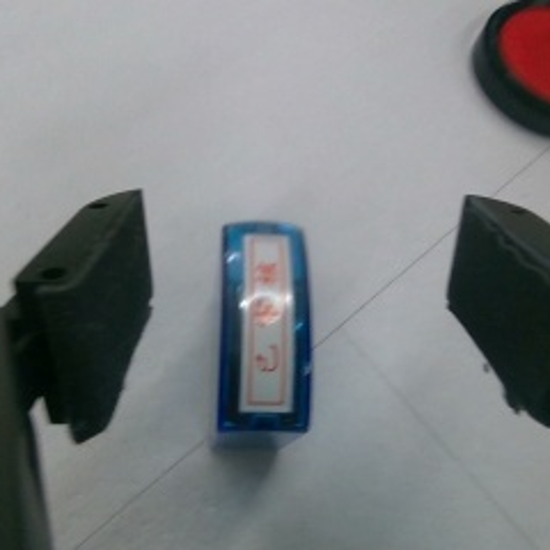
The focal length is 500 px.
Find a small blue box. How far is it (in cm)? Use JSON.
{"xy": [266, 312], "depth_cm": 10.7}
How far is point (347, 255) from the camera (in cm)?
17.4
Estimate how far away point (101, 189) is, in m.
0.173
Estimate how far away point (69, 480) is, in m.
0.138
